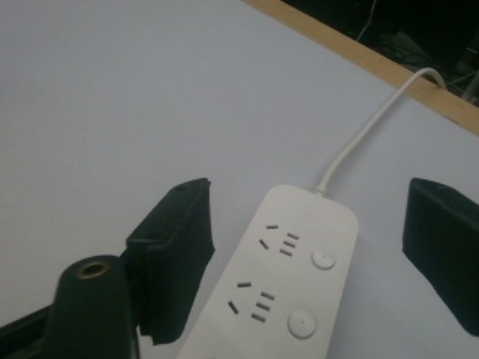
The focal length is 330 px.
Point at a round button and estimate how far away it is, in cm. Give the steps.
Position in the image: (301, 322)
Edge pixels: (301, 310), (301, 338)
Span in pixels = 338 - 310 = 28 px
Real span ≈ 1.4 cm
Distance = focal length × real span / span in pixels = 330 × 1.4 / 28 = 16.5 cm
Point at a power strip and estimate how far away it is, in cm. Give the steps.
Position in the image: (267, 317)
Edge pixels: (228, 265), (334, 318)
Span in pixels = √((334 - 228)² + (318 - 265)²) = 119 px
Real span ≈ 6.5 cm
Distance = focal length × real span / span in pixels = 330 × 6.5 / 119 = 18.0 cm
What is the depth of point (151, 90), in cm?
32.9
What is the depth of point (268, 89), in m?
0.360
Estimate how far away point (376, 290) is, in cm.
22.2
